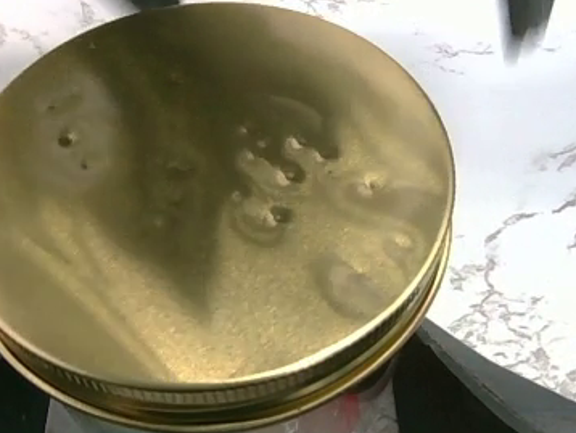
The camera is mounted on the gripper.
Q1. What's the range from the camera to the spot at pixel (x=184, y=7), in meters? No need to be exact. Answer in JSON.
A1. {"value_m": 0.12}

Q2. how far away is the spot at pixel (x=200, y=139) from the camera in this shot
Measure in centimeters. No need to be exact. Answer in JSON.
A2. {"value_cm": 10}

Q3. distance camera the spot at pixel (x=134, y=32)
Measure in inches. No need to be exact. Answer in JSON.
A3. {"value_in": 5}

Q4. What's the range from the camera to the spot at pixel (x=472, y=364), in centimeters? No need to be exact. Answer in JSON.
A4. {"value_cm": 11}

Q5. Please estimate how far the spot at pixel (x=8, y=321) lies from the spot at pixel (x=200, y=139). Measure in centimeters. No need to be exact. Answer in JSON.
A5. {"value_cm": 4}

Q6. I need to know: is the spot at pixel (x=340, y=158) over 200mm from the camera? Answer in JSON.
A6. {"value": false}

